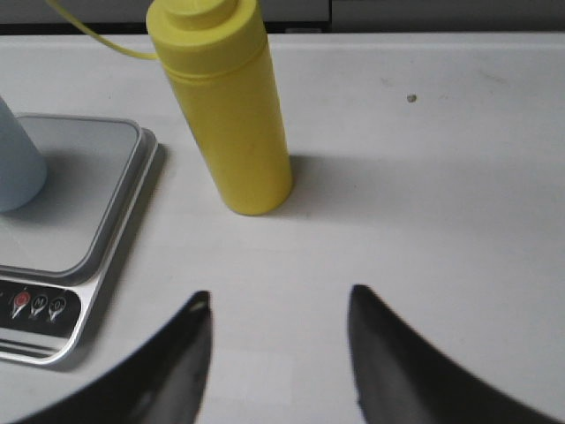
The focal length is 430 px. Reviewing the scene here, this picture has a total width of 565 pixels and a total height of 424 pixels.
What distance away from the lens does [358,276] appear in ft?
1.034

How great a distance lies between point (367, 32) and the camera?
476 millimetres

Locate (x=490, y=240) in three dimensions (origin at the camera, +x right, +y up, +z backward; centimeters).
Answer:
(15.3, -2.8, -31.8)

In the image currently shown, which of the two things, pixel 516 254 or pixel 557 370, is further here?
pixel 516 254

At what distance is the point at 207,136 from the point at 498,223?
222 mm

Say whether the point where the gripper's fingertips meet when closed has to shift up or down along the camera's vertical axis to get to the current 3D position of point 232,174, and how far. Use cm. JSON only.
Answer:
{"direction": "up", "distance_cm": 5.1}

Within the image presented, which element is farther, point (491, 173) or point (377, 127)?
point (377, 127)

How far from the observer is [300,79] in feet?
1.431

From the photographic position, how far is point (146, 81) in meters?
0.462

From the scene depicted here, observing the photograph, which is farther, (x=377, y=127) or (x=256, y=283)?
(x=377, y=127)

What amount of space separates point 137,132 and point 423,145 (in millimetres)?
243

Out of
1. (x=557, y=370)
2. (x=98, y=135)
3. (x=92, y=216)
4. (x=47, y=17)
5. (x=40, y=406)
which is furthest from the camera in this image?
(x=47, y=17)

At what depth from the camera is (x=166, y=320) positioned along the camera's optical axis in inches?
12.33

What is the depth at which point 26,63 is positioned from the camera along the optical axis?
0.502m

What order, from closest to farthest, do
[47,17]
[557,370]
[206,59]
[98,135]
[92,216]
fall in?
[206,59] < [557,370] < [92,216] < [98,135] < [47,17]

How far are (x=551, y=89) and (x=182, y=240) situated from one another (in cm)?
34.8

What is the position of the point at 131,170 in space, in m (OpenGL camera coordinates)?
(-0.121, 0.025, -0.356)

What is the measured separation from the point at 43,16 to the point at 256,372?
1.590 ft

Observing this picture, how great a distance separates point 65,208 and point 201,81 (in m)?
0.176

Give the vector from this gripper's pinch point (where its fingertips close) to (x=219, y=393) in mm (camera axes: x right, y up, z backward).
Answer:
(-42, -92, -167)

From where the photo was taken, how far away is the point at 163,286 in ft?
1.076

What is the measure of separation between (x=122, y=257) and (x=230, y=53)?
19.8 cm

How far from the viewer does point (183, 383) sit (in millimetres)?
83

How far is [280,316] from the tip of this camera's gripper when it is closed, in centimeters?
19.6

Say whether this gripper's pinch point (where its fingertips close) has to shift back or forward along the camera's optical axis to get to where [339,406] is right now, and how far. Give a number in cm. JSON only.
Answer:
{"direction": "forward", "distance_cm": 15.5}

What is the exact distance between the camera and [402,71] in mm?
425

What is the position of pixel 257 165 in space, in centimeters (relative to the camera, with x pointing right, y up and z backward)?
(-1.5, 2.5, -30.0)
